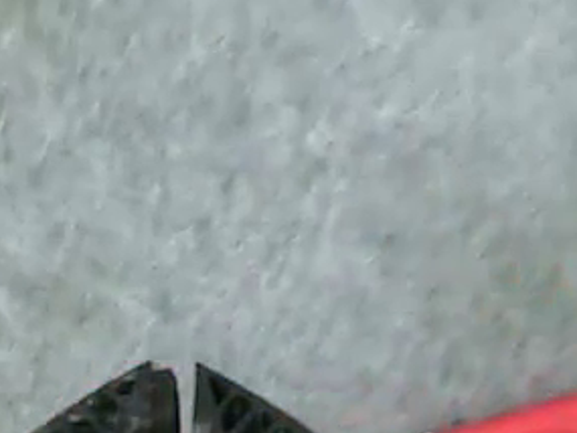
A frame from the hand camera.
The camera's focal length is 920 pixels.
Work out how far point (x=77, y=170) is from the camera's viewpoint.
27.7 cm
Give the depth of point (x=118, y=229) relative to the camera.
28.0 cm
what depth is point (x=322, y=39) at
30.0 cm
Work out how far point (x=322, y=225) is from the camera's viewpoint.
29.9 cm
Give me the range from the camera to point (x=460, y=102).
31.3 cm
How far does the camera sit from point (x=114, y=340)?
27.9 cm
